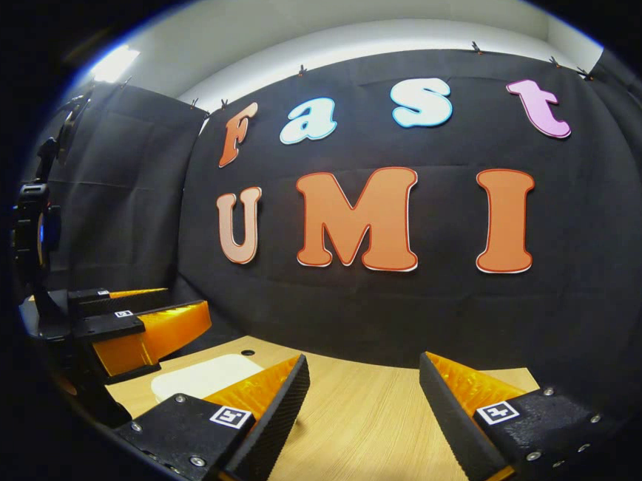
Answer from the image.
1. How far is it from point (197, 172) over to point (398, 108)? Measure in cm. Round it.
Close to 95 cm.
2. what's the real distance point (425, 155) to point (368, 212)
Measure in cm. Round it.
I get 23 cm.
3. Hey, which is nearer the camera, point (234, 241) or point (425, 155)?
Point (425, 155) sits closer.
4. Point (398, 108) or point (197, 172): which one is nearer the camera?
Going with point (398, 108).
5. Who's farther from the camera here, point (281, 110) or point (384, 386)?
point (281, 110)
6. Camera distance of point (368, 212)? Measure in cm. Round it.
60 cm, roughly.
